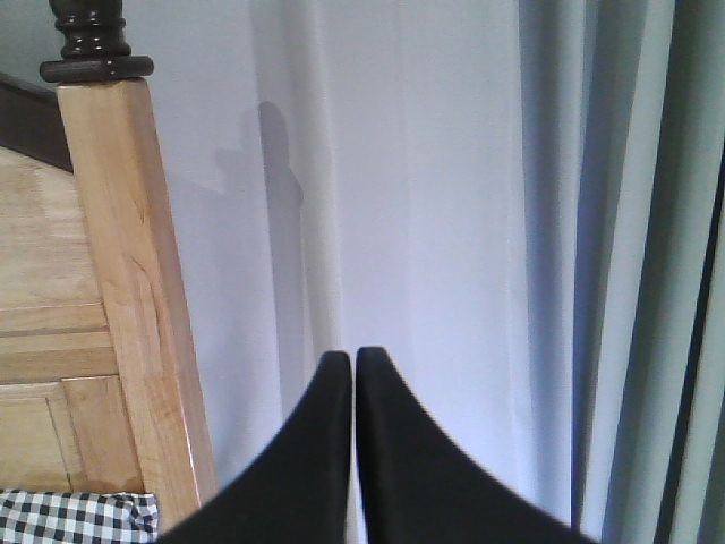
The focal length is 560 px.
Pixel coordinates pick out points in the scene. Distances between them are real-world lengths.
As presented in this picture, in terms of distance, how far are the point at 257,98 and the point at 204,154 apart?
0.310 ft

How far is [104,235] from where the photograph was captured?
0.538 m

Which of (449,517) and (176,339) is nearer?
(449,517)

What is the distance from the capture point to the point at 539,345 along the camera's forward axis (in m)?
0.788

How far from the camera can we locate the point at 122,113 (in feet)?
1.641

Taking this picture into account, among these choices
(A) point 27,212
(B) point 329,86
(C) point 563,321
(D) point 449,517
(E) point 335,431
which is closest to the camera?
(D) point 449,517

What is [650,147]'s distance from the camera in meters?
0.708

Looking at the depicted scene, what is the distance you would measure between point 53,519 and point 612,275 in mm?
732

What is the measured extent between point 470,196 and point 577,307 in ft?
0.839

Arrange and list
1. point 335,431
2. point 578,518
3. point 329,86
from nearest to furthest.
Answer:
point 335,431 → point 329,86 → point 578,518

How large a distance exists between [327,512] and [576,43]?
704mm

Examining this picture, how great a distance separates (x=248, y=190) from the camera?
2.274 ft

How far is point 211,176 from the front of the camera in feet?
2.251

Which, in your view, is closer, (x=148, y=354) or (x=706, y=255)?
(x=148, y=354)

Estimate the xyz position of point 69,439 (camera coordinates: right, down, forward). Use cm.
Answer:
(-31.2, 21.3, 62.8)

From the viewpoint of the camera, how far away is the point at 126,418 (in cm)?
61.5

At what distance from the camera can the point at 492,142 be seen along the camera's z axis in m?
0.646

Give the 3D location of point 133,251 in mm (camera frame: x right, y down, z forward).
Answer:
(-210, 4, 544)

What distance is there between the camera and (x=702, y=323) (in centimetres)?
77.0

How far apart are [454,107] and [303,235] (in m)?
0.232

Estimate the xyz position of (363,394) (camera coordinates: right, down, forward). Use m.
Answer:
(0.002, 0.026, 0.098)

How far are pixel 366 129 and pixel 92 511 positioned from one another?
52.3cm

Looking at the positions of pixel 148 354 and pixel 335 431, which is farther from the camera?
pixel 148 354
